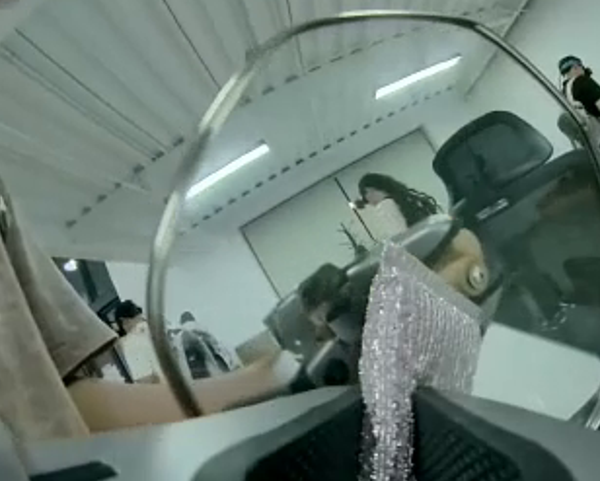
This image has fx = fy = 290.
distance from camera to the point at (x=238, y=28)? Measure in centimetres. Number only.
197.9

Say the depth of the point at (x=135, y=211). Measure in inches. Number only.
139.7

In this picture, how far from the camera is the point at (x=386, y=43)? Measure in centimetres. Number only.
274.5

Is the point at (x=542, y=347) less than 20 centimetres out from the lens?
Nope.

